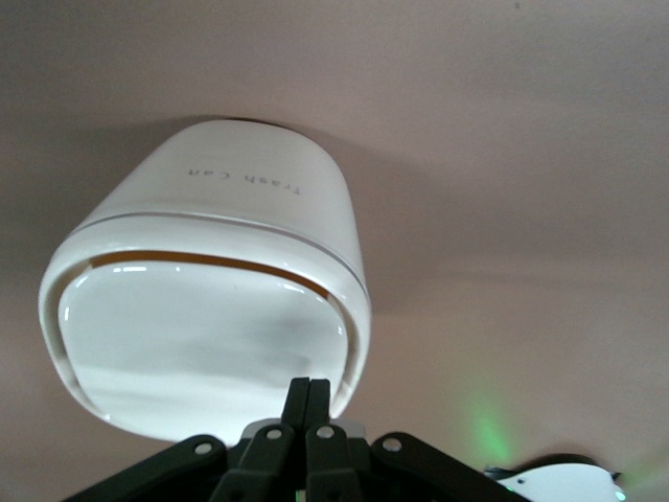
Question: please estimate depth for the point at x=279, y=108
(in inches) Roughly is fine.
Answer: 9

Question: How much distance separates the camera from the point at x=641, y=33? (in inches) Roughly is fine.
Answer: 9

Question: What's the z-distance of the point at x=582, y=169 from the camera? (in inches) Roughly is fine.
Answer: 11

